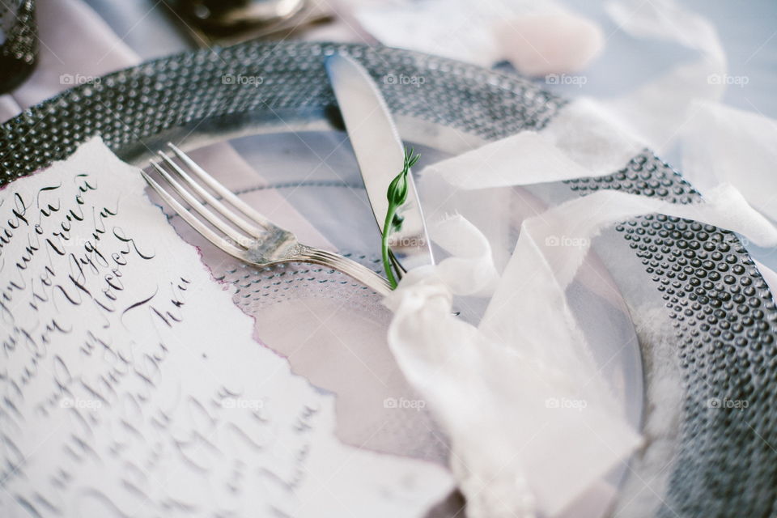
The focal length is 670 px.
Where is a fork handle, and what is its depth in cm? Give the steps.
Pixel: (346, 268)
Edge pixels: (300, 248), (390, 287)
Apparent size = sqrt((390 - 300)^2 + (287 - 248)^2) = 98 px
Real size: about 4.1 cm
Distance from the camera = focal length * real size / apparent size = 670 * 4.1 / 98 = 28.0 cm
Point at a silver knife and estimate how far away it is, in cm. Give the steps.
Pixel: (379, 158)
Edge pixels: (340, 54), (418, 265)
Apparent size = sqrt((418 - 340)^2 + (265 - 54)^2) = 225 px
Real size: about 10.2 cm
Distance from the camera = focal length * real size / apparent size = 670 * 10.2 / 225 = 30.4 cm
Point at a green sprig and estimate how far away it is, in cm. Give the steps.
Pixel: (393, 205)
Edge pixels: (392, 288), (406, 149)
Apparent size = sqrt((406 - 392)^2 + (288 - 149)^2) = 140 px
Real size: about 5.8 cm
Distance from the camera = focal length * real size / apparent size = 670 * 5.8 / 140 = 27.8 cm
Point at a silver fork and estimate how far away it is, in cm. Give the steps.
Pixel: (244, 223)
Edge pixels: (142, 172), (385, 294)
Apparent size = sqrt((385 - 142)^2 + (294 - 172)^2) = 272 px
Real size: about 11.6 cm
Distance from the camera = focal length * real size / apparent size = 670 * 11.6 / 272 = 28.6 cm
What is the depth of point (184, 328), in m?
0.264
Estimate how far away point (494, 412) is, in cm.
24.3
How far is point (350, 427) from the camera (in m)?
0.249
